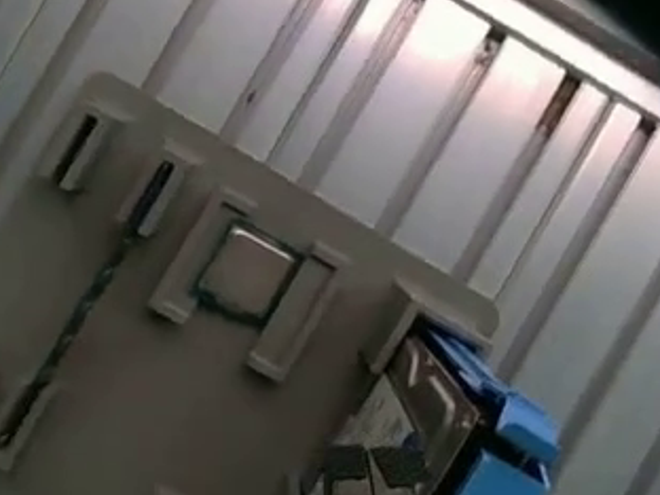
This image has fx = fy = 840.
depth of the spot at pixel column 587, row 187 - 38 cm
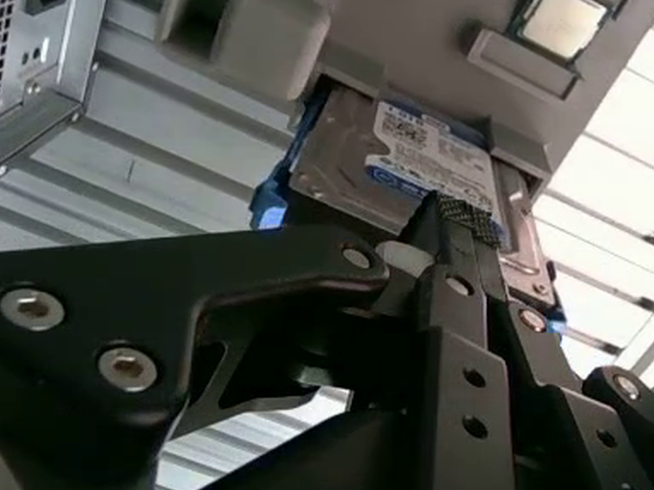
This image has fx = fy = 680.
depth of the spot at pixel column 578, row 403 - 10 cm
